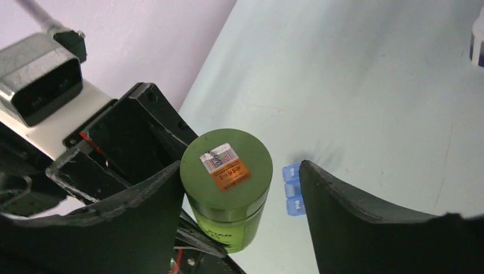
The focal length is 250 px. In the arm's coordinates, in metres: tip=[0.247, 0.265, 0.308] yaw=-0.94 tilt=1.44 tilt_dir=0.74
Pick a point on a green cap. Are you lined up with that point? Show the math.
Green cap: pixel (227, 148)
Going straight down, the gripper lands at: (243, 166)
Error right in the image ~ 0.006 m (measured parallel to the ground, though from here the point appears left of the landing spot)
Error up in the image ~ 0.001 m
Image right, in the arm's axes = (cos(yaw), sin(yaw)) = (cos(-0.94), sin(-0.94)) = (0.590, -0.808)
Image up, in the arm's axes = (-sin(yaw), cos(yaw)) = (0.808, 0.590)
Move = error right * image right + error up * image up = 0.006 * (0.590, -0.808) + 0.001 * (0.808, 0.590) = (0.004, -0.004) m
New position = tip + move = (0.247, 0.265) + (0.004, -0.004) = (0.251, 0.261) m
Length of the move = sqrt(0.004**2 + (-0.004)**2) = 0.006 m
Lined up (within 0.02 m)? 0.006 < 0.02, so yes
